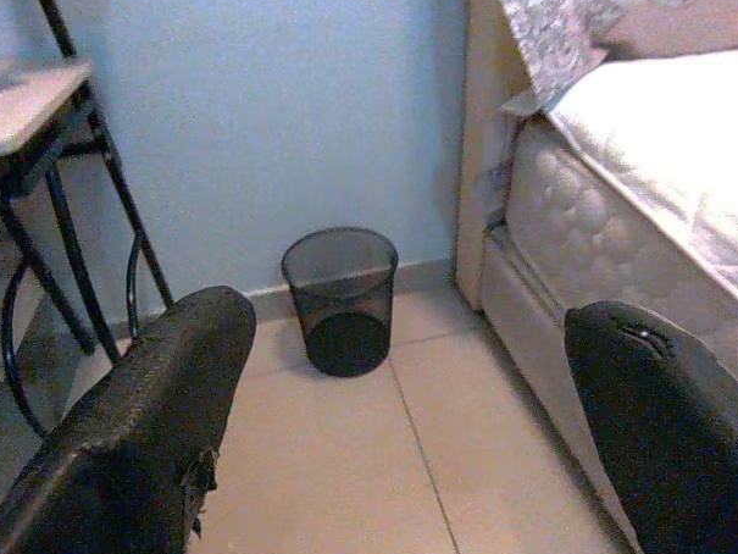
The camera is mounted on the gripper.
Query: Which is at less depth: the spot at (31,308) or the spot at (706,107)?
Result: the spot at (706,107)
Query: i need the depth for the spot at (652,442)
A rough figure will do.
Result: about 7 cm
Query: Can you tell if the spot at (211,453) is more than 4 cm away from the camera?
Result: yes
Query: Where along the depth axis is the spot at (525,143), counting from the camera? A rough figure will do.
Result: about 86 cm
